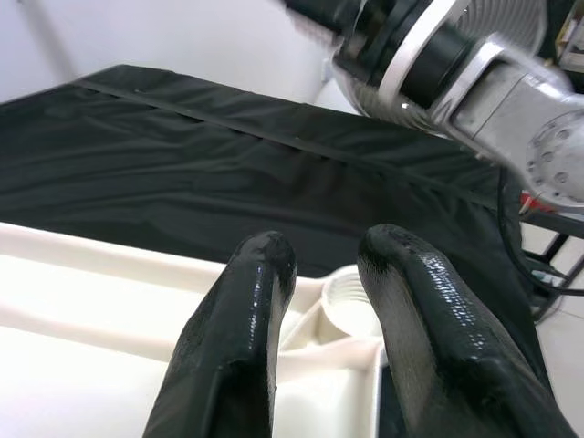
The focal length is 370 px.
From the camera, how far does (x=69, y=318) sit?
0.23 m

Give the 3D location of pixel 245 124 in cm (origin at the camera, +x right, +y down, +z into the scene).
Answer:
(-6.4, -12.1, 48.6)

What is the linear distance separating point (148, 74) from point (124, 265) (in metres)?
0.45

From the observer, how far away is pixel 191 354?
0.06 meters

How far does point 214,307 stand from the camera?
0.07 meters

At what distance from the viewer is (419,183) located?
0.39 metres

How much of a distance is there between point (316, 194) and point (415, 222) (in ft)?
0.32

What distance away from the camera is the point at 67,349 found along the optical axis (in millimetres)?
214

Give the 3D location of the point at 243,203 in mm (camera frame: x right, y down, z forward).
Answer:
(-49, -13, 350)

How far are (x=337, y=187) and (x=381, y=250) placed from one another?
0.30 metres

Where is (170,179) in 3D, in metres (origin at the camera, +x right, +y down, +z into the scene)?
(-0.127, -0.038, 0.380)

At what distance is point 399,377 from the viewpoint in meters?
0.08

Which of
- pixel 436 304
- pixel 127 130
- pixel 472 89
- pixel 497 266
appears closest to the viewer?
pixel 436 304

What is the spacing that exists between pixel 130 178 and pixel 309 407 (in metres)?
0.29

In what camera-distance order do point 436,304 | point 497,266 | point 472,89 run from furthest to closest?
point 497,266 → point 472,89 → point 436,304

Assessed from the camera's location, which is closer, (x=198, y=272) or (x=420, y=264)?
(x=420, y=264)

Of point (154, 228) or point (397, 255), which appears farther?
point (154, 228)

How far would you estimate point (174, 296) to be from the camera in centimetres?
25.6

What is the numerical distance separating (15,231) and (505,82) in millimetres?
343

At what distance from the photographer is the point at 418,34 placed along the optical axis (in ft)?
0.65

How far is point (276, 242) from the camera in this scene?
8.8 cm

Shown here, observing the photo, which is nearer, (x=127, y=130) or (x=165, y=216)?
(x=165, y=216)

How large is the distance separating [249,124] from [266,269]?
0.44 m
